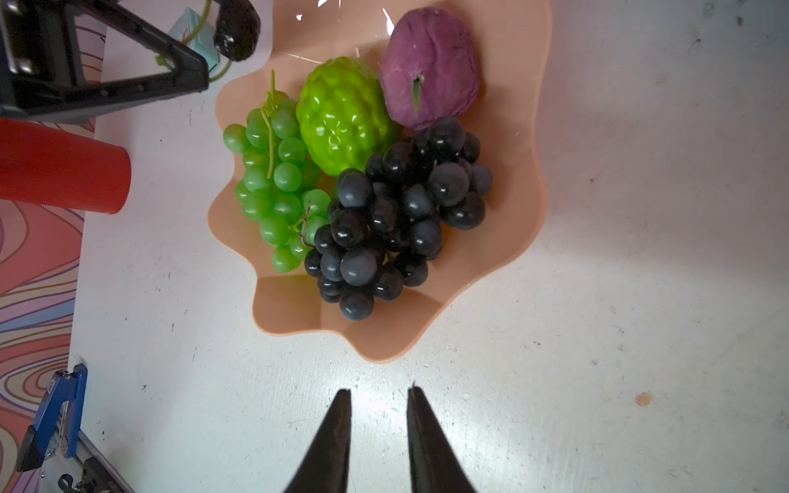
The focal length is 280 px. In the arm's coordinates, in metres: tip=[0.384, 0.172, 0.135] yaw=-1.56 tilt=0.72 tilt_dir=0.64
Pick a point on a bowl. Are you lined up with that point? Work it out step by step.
Bowl: at (324, 29)
Going straight down, the gripper lands at: (452, 333)
Offset right in the image: about -0.079 m
Offset up in the image: about 0.212 m
Image right, in the arm's axes = (cos(yaw), sin(yaw)) = (cos(-1.56), sin(-1.56)) = (0.011, -1.000)
Image up, in the arm's axes = (-sin(yaw), cos(yaw)) = (1.000, 0.011)
Move = offset right * image right + offset up * image up = -0.079 * (0.011, -1.000) + 0.212 * (1.000, 0.011) = (0.211, 0.081) m
New position = tip + move = (0.384, 0.172) + (0.211, 0.081) = (0.595, 0.253) m
Distance to move = sqrt(0.211^2 + 0.081^2) = 0.226 m
Lined up (within 0.02 m)? 0.226 >= 0.02, so no
